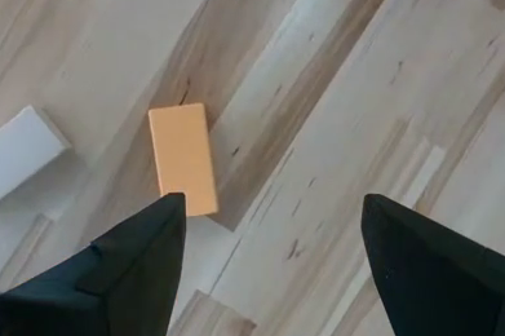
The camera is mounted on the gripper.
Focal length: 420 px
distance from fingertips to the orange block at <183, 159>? 12.4 cm
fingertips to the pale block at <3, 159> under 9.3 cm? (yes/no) No
